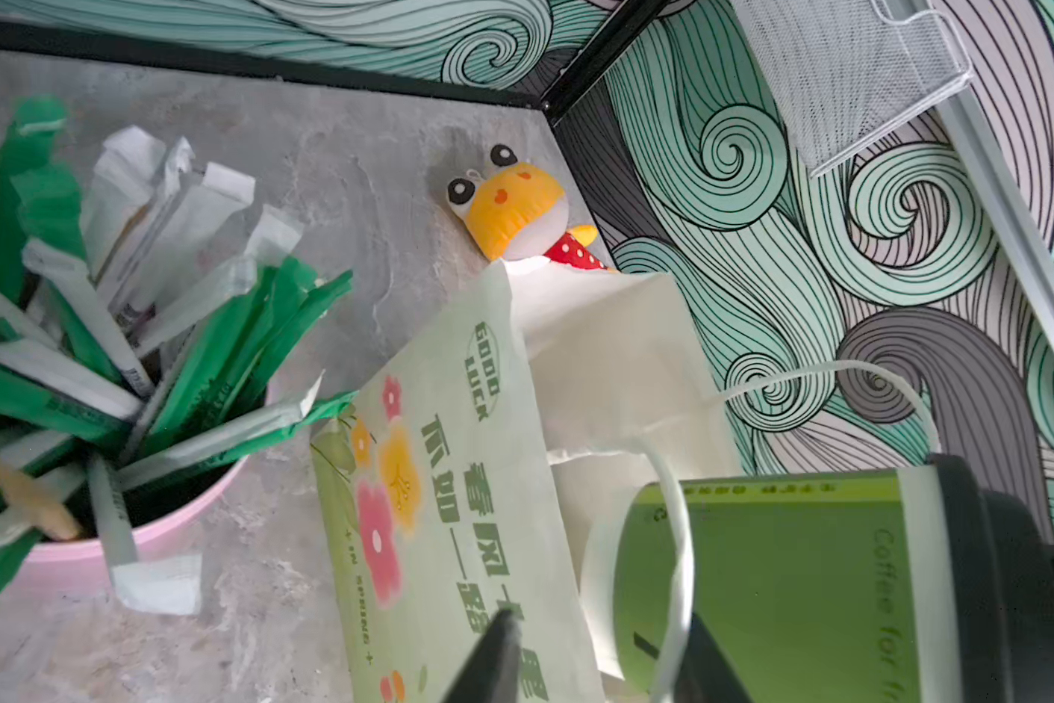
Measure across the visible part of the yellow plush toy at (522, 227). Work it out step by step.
Physical size ~ 10.2 cm
Edge pixels: (487, 257), (564, 194)
Apparent size = sqrt((564 - 487)**2 + (257 - 194)**2) = 99 px
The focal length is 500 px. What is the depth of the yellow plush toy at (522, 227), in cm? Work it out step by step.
Distance from the camera = focal length * physical size / apparent size = 500 * 10.2 / 99 = 51.5 cm
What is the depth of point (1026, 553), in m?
0.117
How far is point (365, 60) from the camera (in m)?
0.540
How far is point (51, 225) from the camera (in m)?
0.146
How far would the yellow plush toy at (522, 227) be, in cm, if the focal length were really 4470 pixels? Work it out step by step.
Distance from the camera = focal length * physical size / apparent size = 4470 * 10.2 / 99 = 460.5 cm
